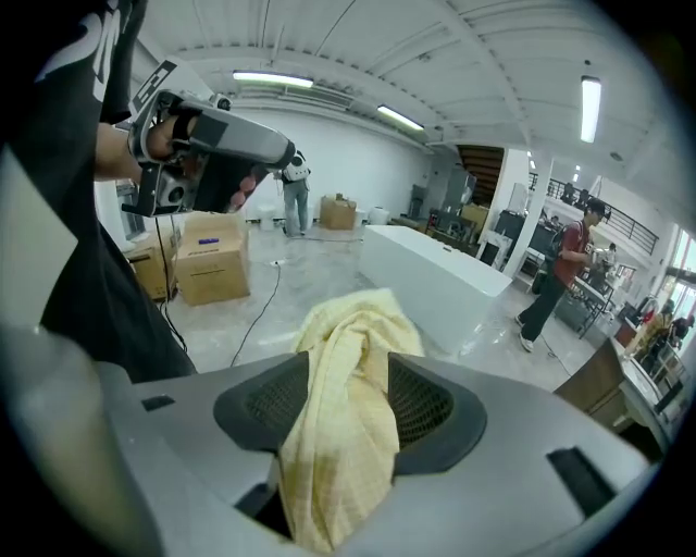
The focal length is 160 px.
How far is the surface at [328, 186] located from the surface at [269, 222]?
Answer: 184 cm
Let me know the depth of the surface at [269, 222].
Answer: 326 cm
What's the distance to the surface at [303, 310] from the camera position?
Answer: 143 cm
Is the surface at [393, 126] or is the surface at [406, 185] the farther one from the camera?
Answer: the surface at [406, 185]
